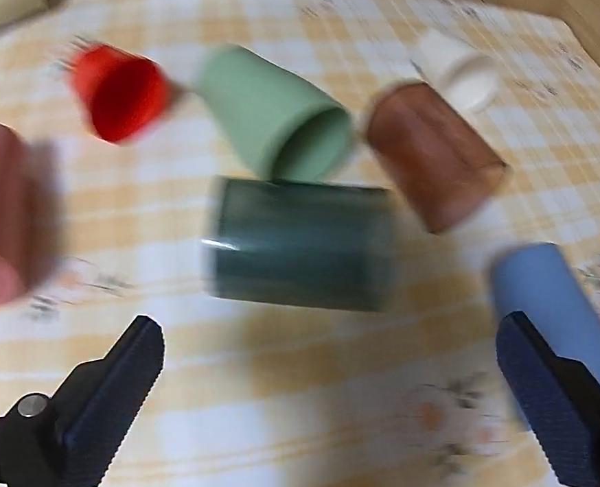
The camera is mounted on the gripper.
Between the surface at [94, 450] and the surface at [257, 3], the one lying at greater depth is the surface at [257, 3].
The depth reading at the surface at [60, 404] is 74 mm.
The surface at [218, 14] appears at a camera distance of 393 mm.
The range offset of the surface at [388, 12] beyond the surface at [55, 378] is 236 mm.
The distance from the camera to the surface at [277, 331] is 241 mm.
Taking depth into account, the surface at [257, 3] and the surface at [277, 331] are 358 mm apart.
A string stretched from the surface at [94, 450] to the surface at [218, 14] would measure 429 mm.
